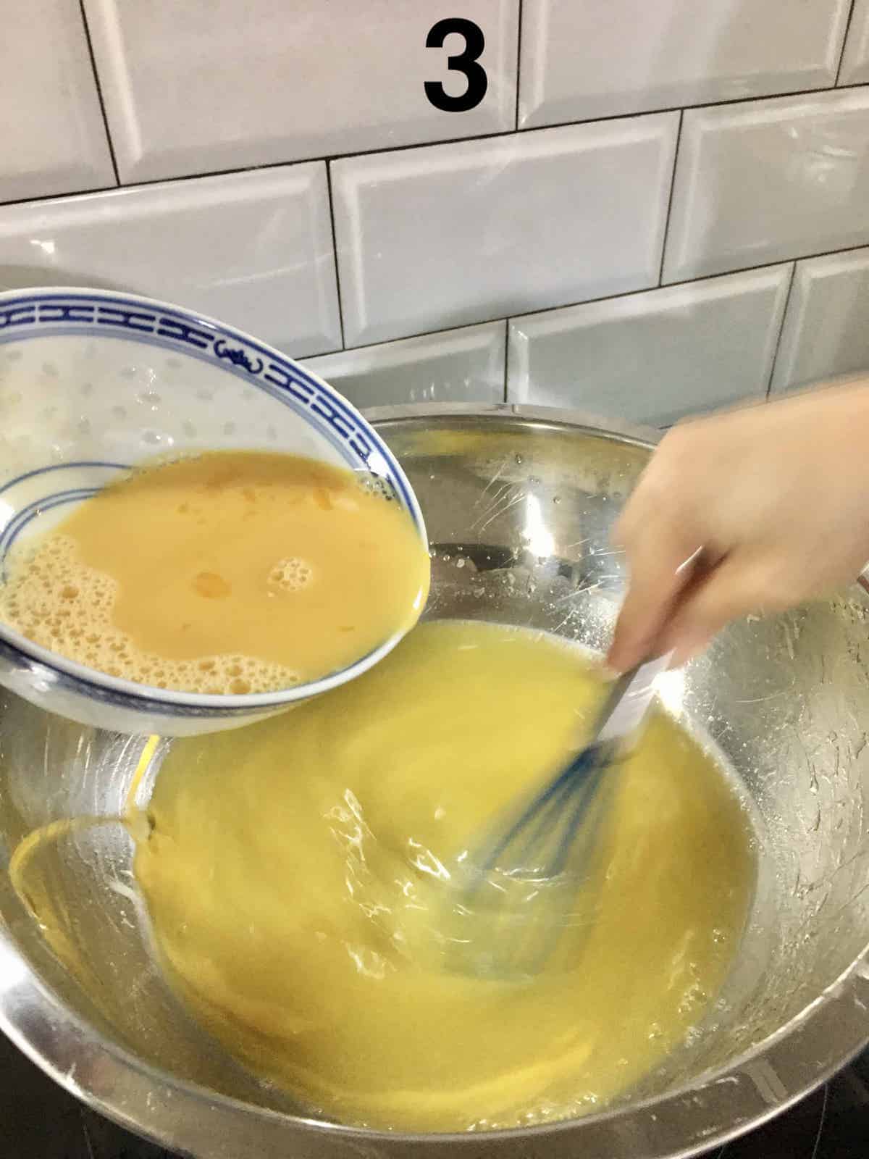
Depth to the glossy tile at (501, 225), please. About 83 cm.
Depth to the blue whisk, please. About 79 cm.
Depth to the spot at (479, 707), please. About 86 cm.
